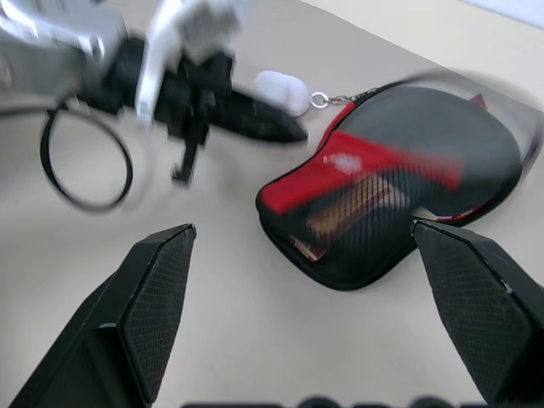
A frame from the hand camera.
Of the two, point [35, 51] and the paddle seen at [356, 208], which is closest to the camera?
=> point [35, 51]
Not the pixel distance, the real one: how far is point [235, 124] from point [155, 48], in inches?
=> 2.8
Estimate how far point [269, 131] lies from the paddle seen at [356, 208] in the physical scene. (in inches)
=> 3.6
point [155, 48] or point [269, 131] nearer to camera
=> point [155, 48]
